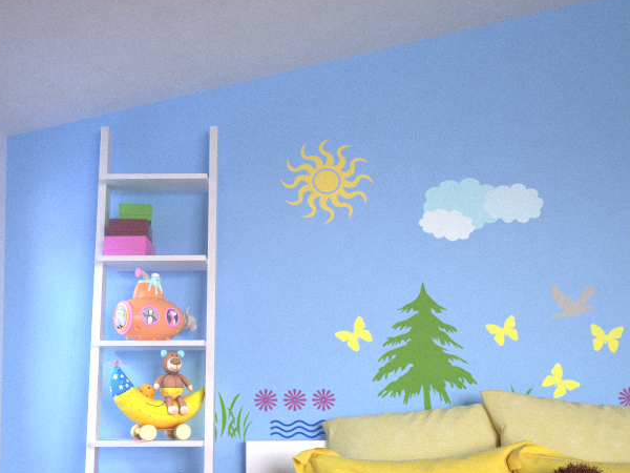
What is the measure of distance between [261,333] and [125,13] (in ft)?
3.71

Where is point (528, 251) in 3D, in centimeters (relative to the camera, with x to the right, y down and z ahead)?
(72, 5, 318)

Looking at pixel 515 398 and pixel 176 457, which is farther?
pixel 176 457

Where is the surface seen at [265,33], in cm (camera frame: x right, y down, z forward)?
(-15, -62, 290)

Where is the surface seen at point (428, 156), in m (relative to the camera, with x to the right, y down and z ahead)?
(0.39, -0.27, 3.23)

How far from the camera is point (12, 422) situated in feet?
9.94

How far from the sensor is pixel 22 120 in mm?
3094

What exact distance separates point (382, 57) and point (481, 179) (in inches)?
21.3

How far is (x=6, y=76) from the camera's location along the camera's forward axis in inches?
107

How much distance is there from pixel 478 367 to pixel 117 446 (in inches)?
47.9

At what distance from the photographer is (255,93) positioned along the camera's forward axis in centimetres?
326

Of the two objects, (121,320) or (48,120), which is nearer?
(121,320)

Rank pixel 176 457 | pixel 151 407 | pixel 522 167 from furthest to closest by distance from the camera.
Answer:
pixel 522 167, pixel 176 457, pixel 151 407

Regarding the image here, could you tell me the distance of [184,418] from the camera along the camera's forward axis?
9.34ft

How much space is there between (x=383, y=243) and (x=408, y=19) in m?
0.73

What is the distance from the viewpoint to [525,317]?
3.14 metres

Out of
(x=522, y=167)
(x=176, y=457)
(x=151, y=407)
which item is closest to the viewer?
(x=151, y=407)

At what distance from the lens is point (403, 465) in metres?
2.47

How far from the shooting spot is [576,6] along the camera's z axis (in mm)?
3342

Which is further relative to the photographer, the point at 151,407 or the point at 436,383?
the point at 436,383

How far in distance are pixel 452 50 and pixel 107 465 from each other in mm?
1834

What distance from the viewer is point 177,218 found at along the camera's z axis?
3170 millimetres

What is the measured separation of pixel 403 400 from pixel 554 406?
1.67ft
